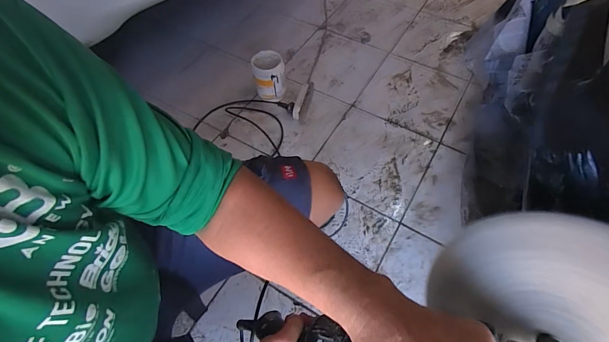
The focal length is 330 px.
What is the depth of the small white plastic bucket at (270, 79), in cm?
106.0
